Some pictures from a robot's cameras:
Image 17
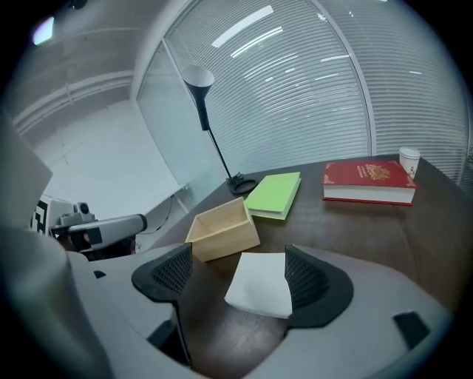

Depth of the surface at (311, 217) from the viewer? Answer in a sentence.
I'd estimate 24.8 cm.
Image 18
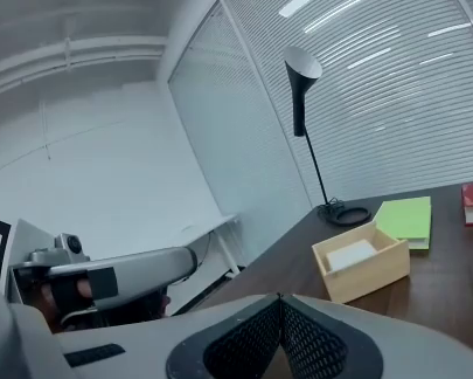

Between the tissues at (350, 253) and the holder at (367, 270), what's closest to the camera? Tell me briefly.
Should be the holder.
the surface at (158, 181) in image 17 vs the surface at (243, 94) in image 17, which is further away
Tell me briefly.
The surface at (158, 181) in image 17.
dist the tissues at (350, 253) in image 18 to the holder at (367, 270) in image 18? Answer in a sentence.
It comes to 7.3 cm.
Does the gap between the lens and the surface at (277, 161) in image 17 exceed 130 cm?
no
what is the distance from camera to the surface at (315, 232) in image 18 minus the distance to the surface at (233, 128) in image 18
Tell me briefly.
Looks like -73.8 cm.
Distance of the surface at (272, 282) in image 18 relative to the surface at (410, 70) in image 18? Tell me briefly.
93.0 cm or so.
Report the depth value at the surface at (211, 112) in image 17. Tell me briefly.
Around 73.2 cm.
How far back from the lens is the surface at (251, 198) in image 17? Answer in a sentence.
It's about 40.0 cm away.
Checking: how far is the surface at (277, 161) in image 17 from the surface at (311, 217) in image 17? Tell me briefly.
Straight line: 53.2 cm.
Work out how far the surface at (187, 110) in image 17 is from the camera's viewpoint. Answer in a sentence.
I'd say 83.8 cm.
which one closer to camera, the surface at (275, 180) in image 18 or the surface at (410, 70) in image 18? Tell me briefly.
Looks like the surface at (410, 70) in image 18.
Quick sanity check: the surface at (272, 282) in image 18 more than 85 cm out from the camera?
no
